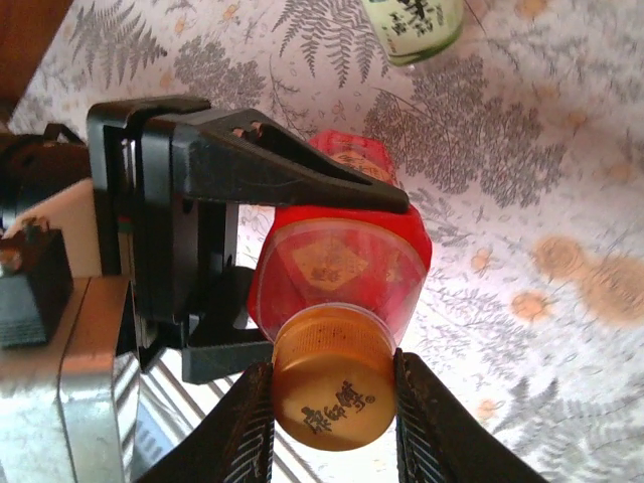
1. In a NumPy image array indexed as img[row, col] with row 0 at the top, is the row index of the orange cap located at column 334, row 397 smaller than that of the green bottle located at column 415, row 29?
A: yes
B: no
B
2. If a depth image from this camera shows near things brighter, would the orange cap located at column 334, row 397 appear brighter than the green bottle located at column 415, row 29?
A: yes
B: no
A
